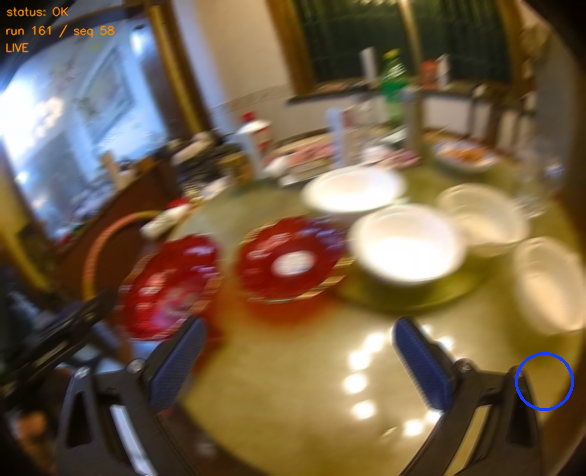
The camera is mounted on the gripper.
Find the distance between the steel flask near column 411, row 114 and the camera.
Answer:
Around 41.9 cm.
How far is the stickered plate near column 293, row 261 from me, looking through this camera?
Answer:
Around 32.1 cm.
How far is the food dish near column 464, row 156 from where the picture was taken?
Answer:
Around 43.3 cm.
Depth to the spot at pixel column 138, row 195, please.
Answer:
Around 106.5 cm.
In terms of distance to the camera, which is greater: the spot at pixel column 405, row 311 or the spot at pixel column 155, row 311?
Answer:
The spot at pixel column 155, row 311.
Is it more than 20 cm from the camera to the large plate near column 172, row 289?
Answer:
Yes.
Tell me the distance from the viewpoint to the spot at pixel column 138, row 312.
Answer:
Around 29.2 cm.
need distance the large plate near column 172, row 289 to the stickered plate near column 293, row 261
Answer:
Around 21.0 cm.
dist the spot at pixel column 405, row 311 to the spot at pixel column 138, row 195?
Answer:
Around 141.8 cm.
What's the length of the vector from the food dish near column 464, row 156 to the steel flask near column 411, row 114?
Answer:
Around 18.3 cm.
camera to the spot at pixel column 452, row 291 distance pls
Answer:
Around 23.7 cm.
